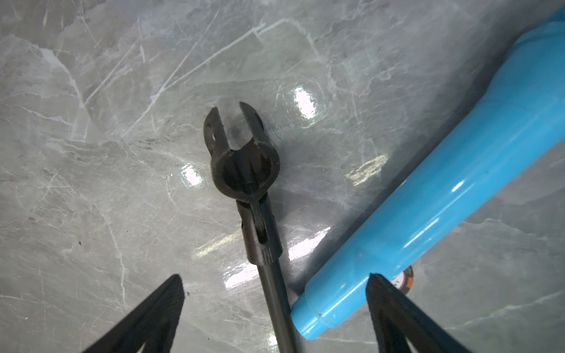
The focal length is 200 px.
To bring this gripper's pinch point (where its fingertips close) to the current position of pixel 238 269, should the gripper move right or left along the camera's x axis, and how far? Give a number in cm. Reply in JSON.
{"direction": "left", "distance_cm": 3.3}

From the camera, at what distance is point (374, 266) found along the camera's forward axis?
11.8 cm

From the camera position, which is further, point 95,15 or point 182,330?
point 182,330

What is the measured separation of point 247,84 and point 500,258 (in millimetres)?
211

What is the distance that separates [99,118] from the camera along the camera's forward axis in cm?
16.3

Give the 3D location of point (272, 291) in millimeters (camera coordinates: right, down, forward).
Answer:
(-3, 76, 137)

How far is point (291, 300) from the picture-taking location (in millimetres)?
165

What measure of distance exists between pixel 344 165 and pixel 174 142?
13.2cm

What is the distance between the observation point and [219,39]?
140mm

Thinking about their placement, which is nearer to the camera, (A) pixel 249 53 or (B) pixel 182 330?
(A) pixel 249 53

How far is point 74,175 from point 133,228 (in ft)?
0.222

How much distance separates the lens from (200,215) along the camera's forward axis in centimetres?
16.4

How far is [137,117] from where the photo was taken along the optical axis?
0.158 meters

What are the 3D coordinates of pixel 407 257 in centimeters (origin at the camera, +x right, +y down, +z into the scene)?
(7.5, 4.5, 11.3)

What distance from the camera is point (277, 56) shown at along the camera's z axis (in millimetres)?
137

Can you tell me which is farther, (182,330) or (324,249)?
(182,330)

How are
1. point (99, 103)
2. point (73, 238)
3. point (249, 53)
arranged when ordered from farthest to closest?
point (73, 238) → point (99, 103) → point (249, 53)

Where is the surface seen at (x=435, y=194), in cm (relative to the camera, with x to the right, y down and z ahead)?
(8.6, 1.1, 10.7)

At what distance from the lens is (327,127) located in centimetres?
13.9

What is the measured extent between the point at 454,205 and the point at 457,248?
6.2 cm

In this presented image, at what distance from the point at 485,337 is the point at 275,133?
211 mm

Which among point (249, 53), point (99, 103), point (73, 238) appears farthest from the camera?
point (73, 238)

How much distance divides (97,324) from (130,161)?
0.167 m

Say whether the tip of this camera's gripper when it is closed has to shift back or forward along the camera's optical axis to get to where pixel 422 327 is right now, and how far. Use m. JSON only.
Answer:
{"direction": "back", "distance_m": 0.030}

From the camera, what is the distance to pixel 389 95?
0.131 meters

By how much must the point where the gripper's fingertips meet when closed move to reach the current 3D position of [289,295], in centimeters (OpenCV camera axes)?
(1.0, 4.5, 7.0)

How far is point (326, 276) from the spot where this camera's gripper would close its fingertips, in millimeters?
55
